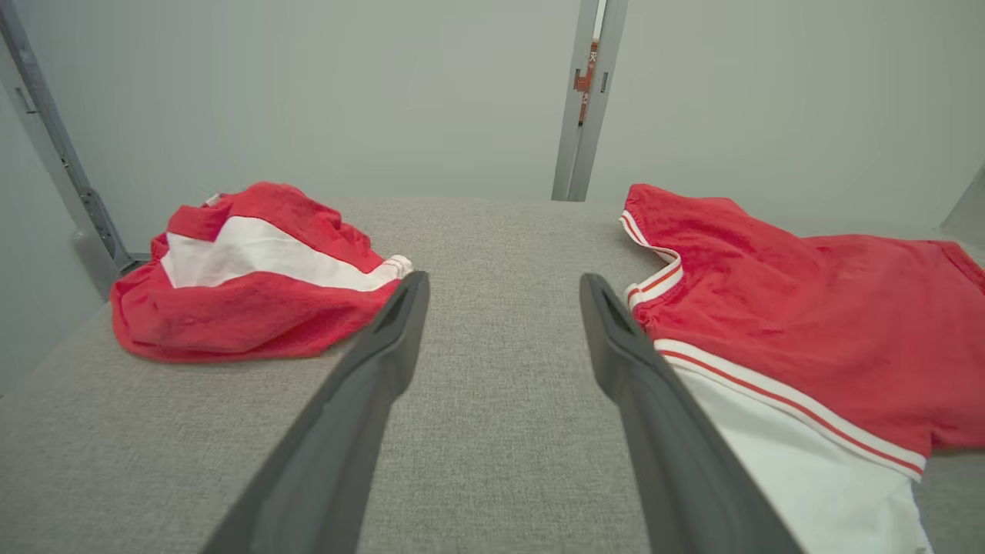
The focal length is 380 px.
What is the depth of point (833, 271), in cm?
32.1
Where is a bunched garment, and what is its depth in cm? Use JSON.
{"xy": [254, 269], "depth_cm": 21.3}
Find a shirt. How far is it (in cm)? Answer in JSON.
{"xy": [808, 323], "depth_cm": 25.8}
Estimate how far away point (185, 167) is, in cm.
72.7
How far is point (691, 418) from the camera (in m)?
0.063
